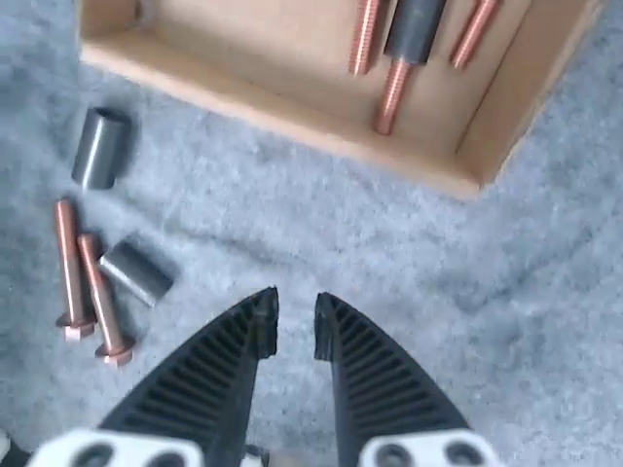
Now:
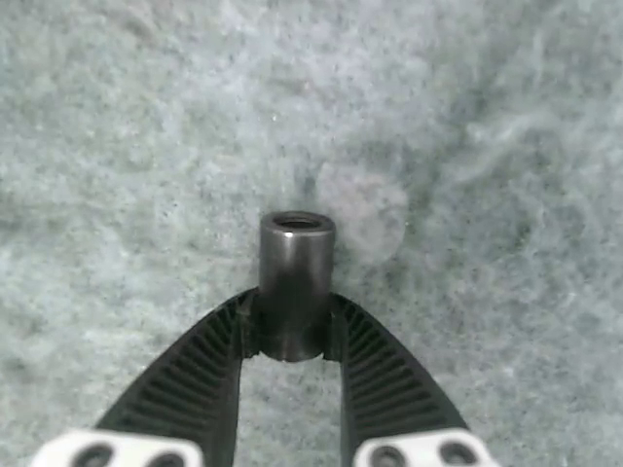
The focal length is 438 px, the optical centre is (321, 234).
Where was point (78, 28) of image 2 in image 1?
[336, 175]
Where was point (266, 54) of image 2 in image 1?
[431, 222]
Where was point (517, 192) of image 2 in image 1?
[529, 329]
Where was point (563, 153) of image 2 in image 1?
[561, 319]
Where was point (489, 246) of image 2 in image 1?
[502, 349]
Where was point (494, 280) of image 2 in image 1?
[496, 365]
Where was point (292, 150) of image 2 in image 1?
[423, 272]
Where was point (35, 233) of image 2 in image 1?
[270, 268]
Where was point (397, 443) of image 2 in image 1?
on the gripper
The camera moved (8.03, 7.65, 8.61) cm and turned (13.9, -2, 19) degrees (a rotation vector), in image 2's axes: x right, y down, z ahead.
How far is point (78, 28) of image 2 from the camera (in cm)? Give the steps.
In image 1: (336, 175)
Lens distortion: small
Corrected for the turn = (336, 175) rotated by (-13.9, 2, -19) degrees = (349, 276)
Shift in x = 349 - 78 = 271 px
Pixels from centre = 349 - 321 = 28 px
Depth = (focal length · move right - pixels from centre · move ahead) / shift = (438 · 8.03 - 28 · 8.61) / 271 = (3517.14 - 241.08) / 271 = 3276.06 / 271 = 12.1 cm
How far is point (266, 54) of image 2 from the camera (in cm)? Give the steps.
In image 1: (431, 222)
Lens distortion: small
Corrected for the turn = (431, 222) rotated by (-13.9, 2, -19) degrees = (456, 289)
Shift in y = 289 - 54 = 235 px
Pixels from centre = 289 - 234 = 55 px
Depth = (focal length · move down - pixels from centre · move ahead) / shift = (438 · 7.65 - 55 · 8.61) / 235 = (3350.7 - 473.55) / 235 = 2877.15 / 235 = 12.2 cm
